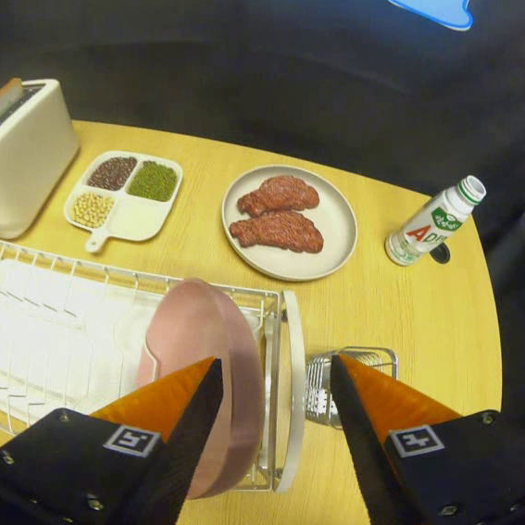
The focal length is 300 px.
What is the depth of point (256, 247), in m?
0.394
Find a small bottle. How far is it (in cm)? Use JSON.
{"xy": [443, 213], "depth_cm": 33.9}
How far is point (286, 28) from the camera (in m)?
0.323
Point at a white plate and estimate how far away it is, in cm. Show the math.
Location: (295, 267)
Opposite edges: (222, 205), (355, 241)
Apparent span = √((355 − 222)² + (241 − 205)²) = 138 px
True span ≈ 19.6 cm
Distance from the camera = focal length × true span ÷ apparent span = 300 × 19.6 ÷ 138 = 42.6 cm
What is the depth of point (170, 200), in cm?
39.0
